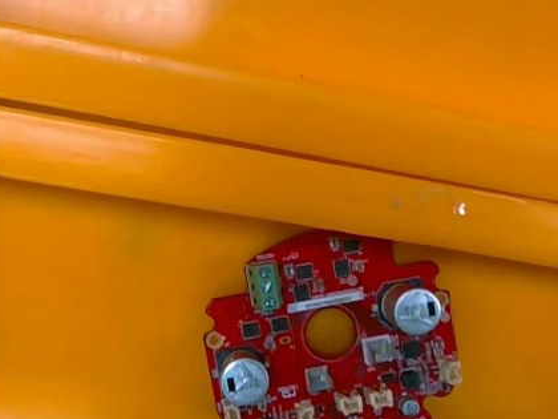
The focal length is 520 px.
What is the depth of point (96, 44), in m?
0.111
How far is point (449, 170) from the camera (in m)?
0.121
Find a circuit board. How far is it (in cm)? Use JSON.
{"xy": [334, 353], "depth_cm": 19.6}
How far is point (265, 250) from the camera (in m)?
0.186
